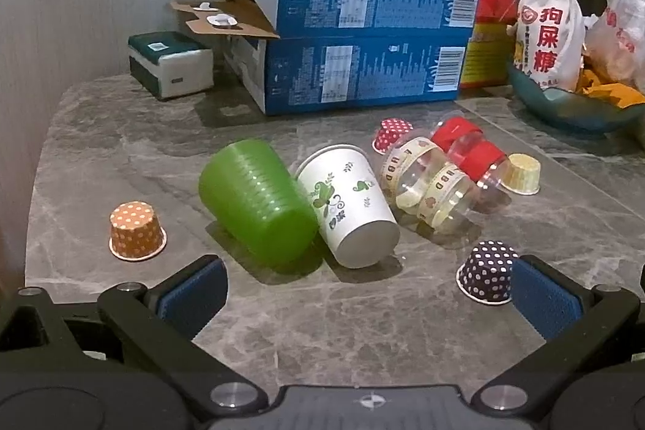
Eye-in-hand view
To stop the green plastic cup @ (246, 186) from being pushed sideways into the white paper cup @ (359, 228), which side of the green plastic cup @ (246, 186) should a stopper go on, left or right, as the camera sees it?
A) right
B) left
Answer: A
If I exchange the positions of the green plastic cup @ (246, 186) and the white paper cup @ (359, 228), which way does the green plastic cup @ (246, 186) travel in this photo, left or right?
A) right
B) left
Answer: A
